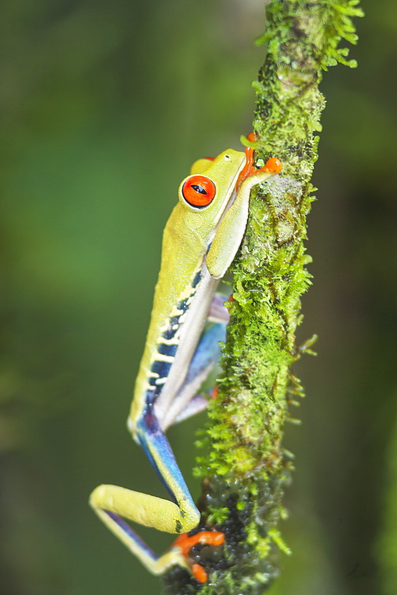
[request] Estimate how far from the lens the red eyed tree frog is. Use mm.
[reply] In this image, the depth of the red eyed tree frog is roughly 102 millimetres.
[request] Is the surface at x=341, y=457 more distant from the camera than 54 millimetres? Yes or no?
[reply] Yes
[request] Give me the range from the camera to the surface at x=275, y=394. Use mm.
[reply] The scene depth at the surface at x=275, y=394 is 83 millimetres.
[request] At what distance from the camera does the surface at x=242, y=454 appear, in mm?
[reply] The surface at x=242, y=454 lies at roughly 86 millimetres from the camera.
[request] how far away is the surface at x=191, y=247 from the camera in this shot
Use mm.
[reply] The camera sees the surface at x=191, y=247 at a depth of 91 millimetres.
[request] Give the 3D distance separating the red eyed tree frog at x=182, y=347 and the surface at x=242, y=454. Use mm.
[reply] The 3D distance between the red eyed tree frog at x=182, y=347 and the surface at x=242, y=454 comes to 25 millimetres.
